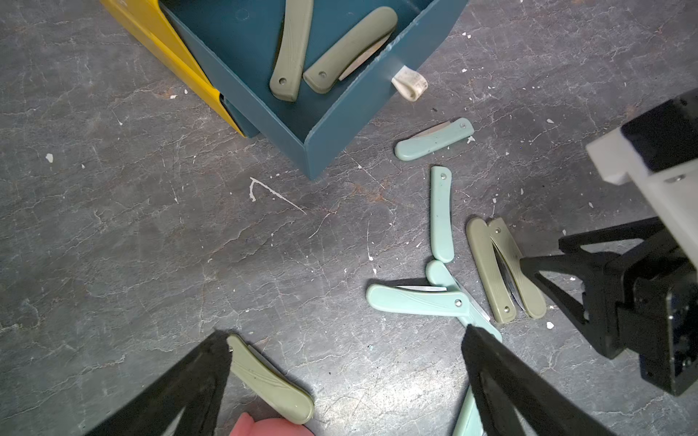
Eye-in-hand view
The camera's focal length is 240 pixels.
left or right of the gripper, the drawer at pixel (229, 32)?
Left.
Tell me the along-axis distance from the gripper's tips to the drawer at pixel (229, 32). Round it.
About 18 cm.
